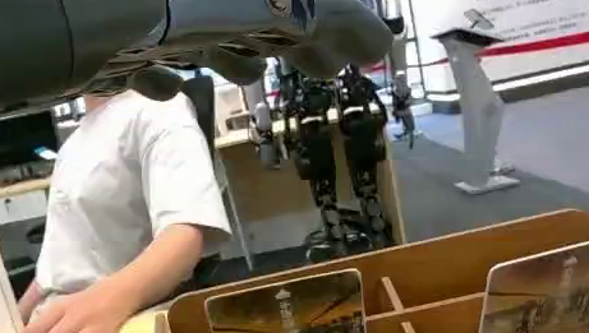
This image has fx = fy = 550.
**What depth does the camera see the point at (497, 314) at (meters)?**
Approx. 0.188 m.

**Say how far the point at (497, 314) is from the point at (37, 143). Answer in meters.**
Approx. 3.049 m.

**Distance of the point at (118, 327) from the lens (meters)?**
Approx. 0.535 m.

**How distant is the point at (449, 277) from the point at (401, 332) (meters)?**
Approx. 0.044 m.

